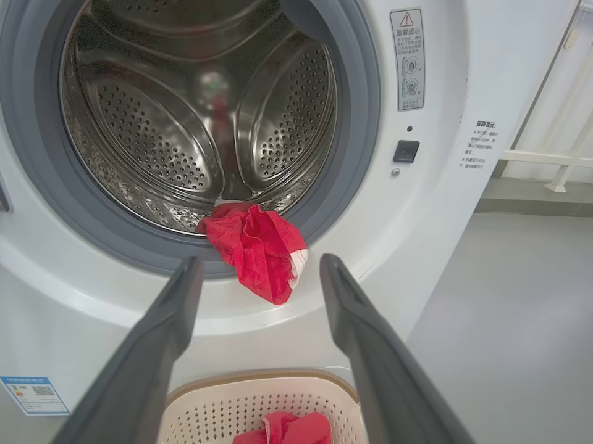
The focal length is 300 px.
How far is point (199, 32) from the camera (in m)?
0.49
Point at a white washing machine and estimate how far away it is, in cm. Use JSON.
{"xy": [440, 203], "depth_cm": 30.5}
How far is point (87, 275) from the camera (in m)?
0.33
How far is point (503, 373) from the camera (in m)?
0.59
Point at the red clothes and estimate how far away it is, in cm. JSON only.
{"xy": [258, 246], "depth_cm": 32.6}
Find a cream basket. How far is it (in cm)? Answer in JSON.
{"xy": [237, 399], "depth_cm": 42.9}
